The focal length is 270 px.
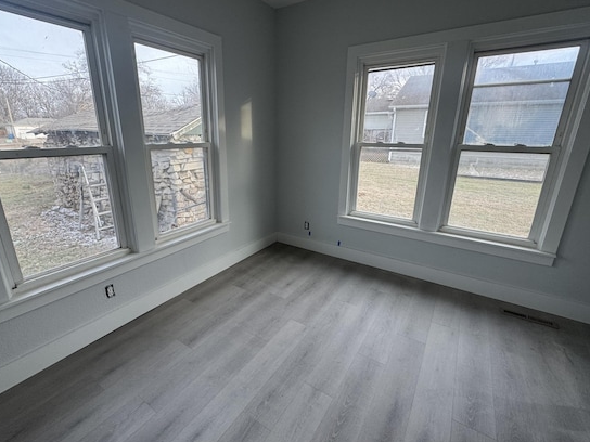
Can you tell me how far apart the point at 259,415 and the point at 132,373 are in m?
0.85

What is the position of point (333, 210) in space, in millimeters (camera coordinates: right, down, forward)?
(441, -127, 3268)

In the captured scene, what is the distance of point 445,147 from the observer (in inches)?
98.4

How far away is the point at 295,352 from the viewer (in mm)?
1907

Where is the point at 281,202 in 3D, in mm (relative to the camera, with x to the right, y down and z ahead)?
(-194, -257, 3632)

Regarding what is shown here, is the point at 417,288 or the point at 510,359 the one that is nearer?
the point at 510,359

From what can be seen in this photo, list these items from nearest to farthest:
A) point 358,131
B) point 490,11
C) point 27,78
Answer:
point 27,78 → point 490,11 → point 358,131

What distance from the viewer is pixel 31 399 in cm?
148

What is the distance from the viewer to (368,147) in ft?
9.70

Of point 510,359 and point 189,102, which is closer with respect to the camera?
point 510,359

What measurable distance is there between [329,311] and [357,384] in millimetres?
710

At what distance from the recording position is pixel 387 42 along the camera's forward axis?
2527 mm

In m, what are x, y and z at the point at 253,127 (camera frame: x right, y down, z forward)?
(-0.48, -1.05, 3.02)

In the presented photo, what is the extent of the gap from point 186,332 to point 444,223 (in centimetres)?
251

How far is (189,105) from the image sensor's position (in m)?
2.37

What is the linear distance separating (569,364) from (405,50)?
265 centimetres

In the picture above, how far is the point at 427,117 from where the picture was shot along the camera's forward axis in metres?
2.58

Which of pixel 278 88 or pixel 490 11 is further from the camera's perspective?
pixel 278 88

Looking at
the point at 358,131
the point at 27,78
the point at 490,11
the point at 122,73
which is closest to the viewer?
the point at 27,78

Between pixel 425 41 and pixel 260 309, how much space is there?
269 centimetres

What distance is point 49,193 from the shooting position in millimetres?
1602

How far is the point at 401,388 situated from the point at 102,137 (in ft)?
8.26

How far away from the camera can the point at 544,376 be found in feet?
5.97
